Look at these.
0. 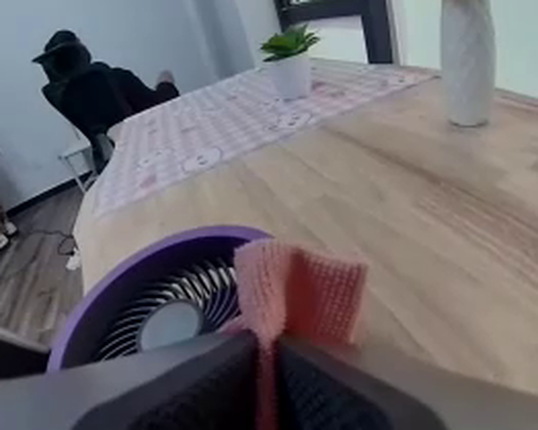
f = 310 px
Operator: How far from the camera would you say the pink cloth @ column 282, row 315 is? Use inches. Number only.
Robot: 4.4
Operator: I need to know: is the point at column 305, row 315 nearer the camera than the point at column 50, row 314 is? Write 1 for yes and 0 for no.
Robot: 1
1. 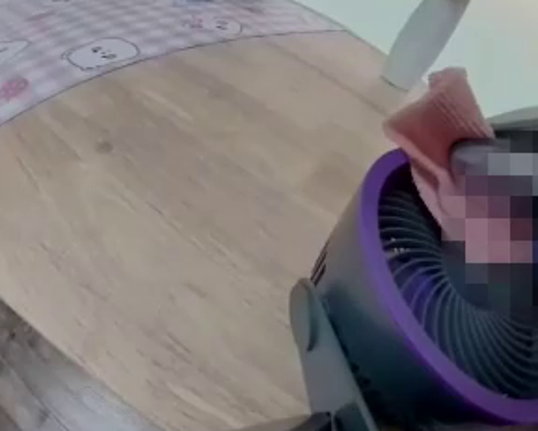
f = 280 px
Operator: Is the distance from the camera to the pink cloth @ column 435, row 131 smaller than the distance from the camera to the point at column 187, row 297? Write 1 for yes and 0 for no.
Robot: 1
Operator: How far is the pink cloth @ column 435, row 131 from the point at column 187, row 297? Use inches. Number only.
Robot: 6.1
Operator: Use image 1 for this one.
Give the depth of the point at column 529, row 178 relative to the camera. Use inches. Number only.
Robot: 3.1
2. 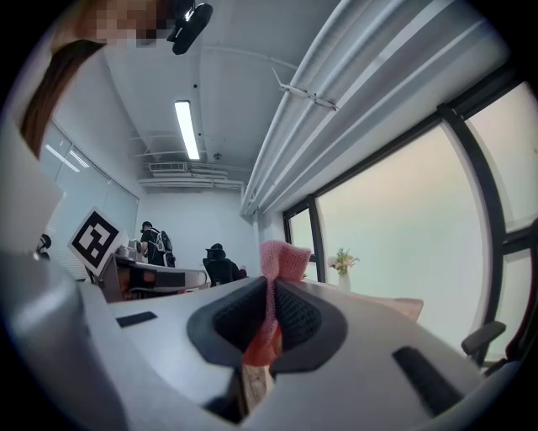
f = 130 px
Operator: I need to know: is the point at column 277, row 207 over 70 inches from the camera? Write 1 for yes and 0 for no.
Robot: 1
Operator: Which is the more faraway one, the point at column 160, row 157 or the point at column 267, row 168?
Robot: point at column 160, row 157
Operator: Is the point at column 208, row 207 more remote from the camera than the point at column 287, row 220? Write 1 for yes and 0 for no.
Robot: 1
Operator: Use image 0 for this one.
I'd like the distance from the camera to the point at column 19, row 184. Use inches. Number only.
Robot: 105.6
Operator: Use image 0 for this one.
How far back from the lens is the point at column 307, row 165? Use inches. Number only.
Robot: 16.4
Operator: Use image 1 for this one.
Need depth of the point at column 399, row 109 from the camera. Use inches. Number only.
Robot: 15.3
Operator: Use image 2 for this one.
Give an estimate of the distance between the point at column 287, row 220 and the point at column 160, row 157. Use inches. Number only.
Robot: 139.2
